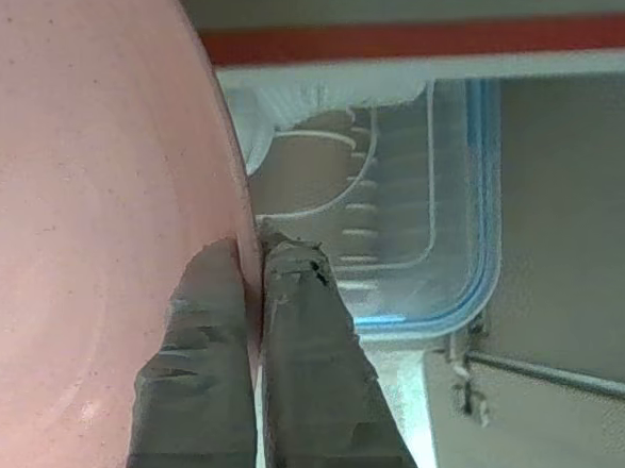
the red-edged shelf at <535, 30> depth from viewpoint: 0.185 m
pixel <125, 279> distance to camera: 0.163 m
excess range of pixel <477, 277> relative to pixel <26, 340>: 0.194 m
